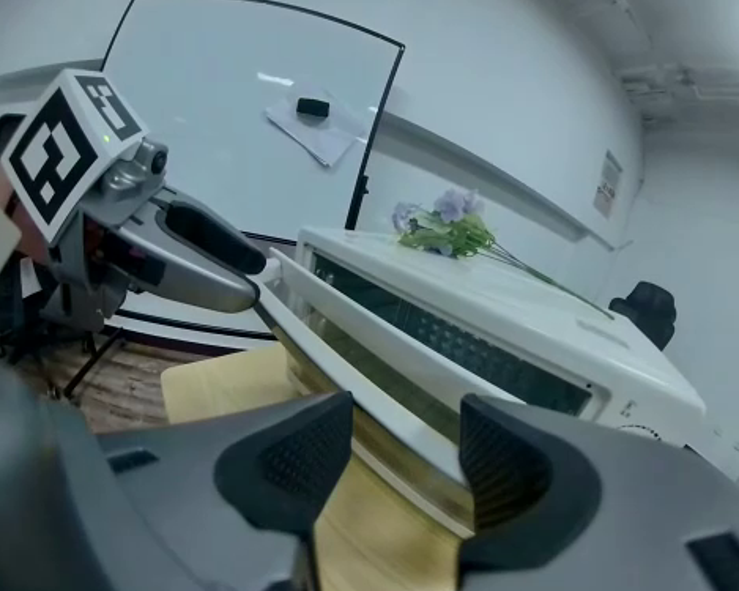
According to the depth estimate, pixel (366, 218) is 1.234 m from the camera.
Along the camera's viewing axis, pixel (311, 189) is 0.843 m out.
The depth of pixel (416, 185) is 1.216 m.
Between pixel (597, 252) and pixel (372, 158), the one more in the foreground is pixel (372, 158).
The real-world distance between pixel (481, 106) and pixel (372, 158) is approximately 0.662 m.
